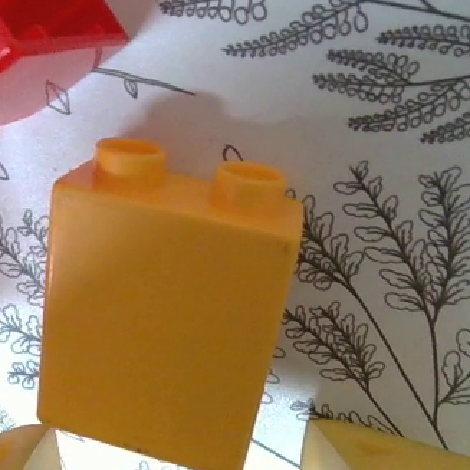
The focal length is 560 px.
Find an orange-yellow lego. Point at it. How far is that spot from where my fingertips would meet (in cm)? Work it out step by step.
Where the fingertips would meet: at (183, 447), depth ≈ 9.3 cm
Orange-yellow lego: at (167, 314), depth ≈ 7.0 cm
Ahead = object depth - fingertip depth = 7.0 - 9.3 = -2.3 cm
Right of the fingertips ≈ -0.2 cm
Down from the fingertips ≈ -2.6 cm
Total distance = sqrt(ahead^2 + right^2 + down^2) = sqrt((-2.3)^2 + (-0.2)^2 + (-2.6)^2) = 3.5 cm
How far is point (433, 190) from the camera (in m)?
0.07
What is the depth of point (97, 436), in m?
0.08
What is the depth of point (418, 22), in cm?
6.8
